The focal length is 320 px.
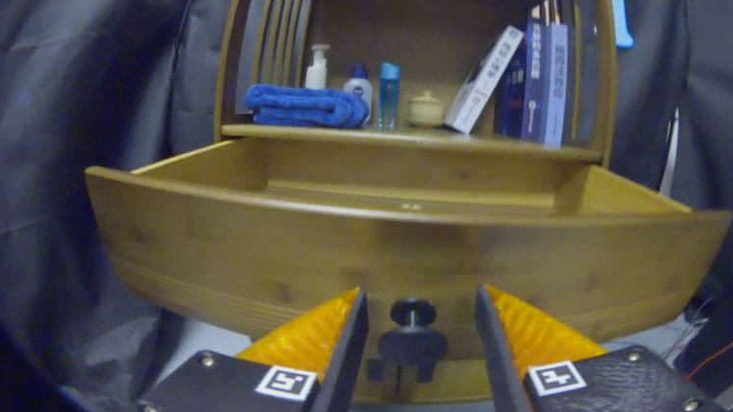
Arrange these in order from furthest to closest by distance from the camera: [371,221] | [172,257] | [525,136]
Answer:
[525,136], [172,257], [371,221]

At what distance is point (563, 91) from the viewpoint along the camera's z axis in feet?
1.432

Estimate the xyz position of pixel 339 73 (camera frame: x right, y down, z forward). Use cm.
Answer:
(-7.1, -34.1, 67.1)

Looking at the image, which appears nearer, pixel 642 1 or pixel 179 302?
pixel 179 302

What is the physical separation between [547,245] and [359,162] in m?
0.367

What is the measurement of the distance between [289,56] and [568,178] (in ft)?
1.900

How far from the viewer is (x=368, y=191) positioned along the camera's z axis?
0.504 m

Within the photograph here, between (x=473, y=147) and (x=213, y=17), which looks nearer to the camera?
(x=473, y=147)

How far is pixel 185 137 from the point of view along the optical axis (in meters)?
0.713

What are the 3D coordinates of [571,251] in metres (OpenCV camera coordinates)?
(0.111, 0.033, 0.149)

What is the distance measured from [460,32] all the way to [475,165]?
0.408m

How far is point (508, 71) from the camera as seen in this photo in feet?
1.802

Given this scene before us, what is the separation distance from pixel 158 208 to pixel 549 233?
9.20 inches

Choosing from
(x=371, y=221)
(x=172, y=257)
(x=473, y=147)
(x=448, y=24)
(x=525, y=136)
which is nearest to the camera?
(x=371, y=221)

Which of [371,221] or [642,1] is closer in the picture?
[371,221]

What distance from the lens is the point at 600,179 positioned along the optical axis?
32.9 centimetres

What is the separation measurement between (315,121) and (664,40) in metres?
1.152

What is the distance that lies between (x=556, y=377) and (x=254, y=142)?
469 mm

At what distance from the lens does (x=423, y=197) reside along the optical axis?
0.498 metres

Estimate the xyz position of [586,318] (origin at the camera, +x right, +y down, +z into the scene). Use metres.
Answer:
(0.142, 0.094, 0.167)

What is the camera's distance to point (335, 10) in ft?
2.028

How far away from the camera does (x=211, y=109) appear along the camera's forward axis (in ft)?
2.282

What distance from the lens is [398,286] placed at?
16.8 centimetres
